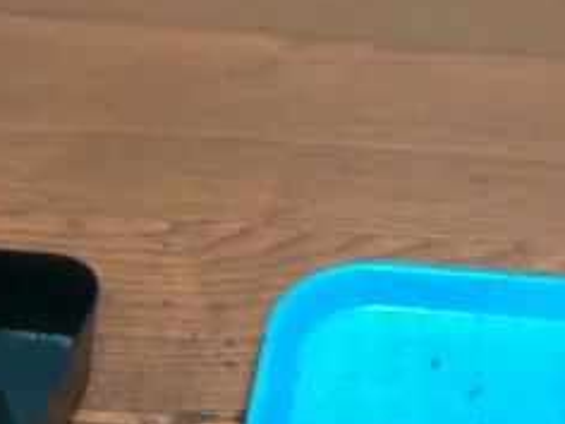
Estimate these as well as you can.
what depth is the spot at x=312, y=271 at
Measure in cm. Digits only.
37.7

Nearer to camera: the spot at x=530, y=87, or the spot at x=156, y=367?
spot at x=156, y=367

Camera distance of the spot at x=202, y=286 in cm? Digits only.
36.9

